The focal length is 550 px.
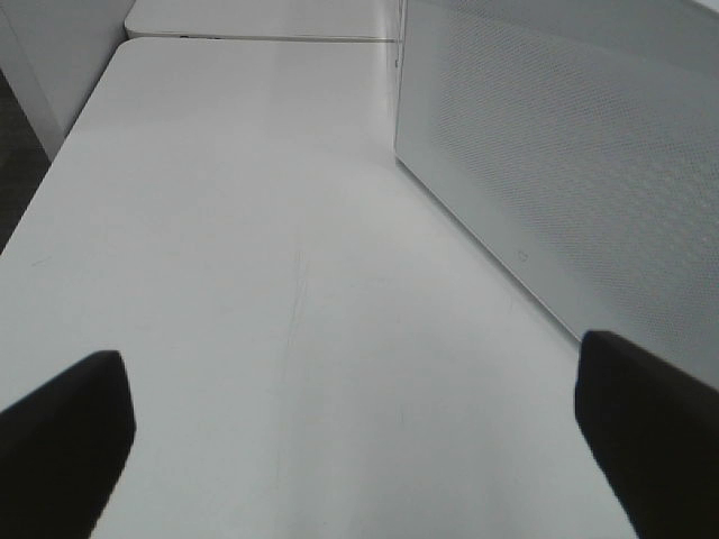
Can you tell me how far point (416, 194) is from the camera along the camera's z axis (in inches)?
20.52

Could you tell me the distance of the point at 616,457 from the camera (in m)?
0.108

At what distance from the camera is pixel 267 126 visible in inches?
23.06

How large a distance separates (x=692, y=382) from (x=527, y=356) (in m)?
0.329

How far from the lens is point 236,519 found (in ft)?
1.117

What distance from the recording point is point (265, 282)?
0.455m

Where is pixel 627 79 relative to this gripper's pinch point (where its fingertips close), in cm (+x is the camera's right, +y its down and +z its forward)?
(13.9, -11.7, 16.7)

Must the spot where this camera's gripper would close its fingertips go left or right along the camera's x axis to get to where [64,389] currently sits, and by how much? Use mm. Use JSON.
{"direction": "left", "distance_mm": 52}

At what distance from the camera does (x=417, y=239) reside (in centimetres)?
48.6

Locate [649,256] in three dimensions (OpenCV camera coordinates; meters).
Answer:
(0.168, 0.007, 0.322)

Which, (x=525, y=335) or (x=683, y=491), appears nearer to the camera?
(x=683, y=491)

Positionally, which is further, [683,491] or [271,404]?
[271,404]

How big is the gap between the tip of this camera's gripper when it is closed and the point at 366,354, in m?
0.297

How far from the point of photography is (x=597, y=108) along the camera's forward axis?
0.312m

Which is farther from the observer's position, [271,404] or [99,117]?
[99,117]

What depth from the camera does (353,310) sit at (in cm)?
43.8

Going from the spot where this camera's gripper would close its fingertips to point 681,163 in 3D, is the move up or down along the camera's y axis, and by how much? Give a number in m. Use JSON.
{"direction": "up", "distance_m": 0.073}

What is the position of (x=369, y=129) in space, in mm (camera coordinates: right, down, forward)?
(12, -121, 583)

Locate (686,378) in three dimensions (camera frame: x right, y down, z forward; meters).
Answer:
(0.057, 0.023, 0.097)

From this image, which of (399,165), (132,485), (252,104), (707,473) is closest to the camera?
(707,473)

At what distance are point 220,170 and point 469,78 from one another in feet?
0.862

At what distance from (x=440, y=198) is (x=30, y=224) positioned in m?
0.366

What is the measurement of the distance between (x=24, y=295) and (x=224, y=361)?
0.581ft

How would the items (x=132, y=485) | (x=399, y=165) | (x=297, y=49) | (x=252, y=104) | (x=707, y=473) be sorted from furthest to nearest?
(x=297, y=49)
(x=252, y=104)
(x=399, y=165)
(x=132, y=485)
(x=707, y=473)

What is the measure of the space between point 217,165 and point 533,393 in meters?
0.355

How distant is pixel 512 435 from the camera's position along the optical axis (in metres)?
0.374

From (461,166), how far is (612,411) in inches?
14.01
